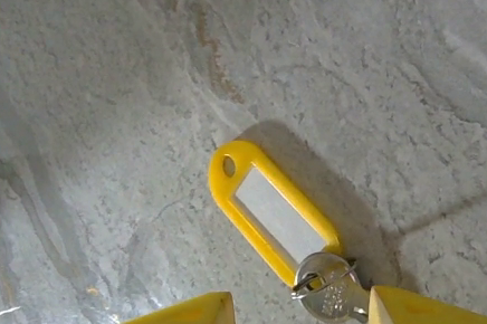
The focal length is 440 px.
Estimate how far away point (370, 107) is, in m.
0.106
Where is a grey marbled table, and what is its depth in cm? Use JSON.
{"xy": [442, 46], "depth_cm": 9.8}
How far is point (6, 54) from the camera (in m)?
0.183
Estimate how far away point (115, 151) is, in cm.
15.1
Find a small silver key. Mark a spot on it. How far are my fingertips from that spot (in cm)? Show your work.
Where the fingertips would meet: pixel (302, 311), depth ≈ 9.3 cm
Small silver key: pixel (331, 289), depth ≈ 11.0 cm
Ahead = object depth − fingertip depth = 11.0 − 9.3 = 1.7 cm
Right of the fingertips ≈ 0.7 cm
Down from the fingertips ≈ 0.1 cm
Straight-line distance = √(ahead² + right² + down²) = √(1.7² + 0.7² + 0.1²) = 1.8 cm
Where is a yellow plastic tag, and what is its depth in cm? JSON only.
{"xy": [275, 211], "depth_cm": 12.0}
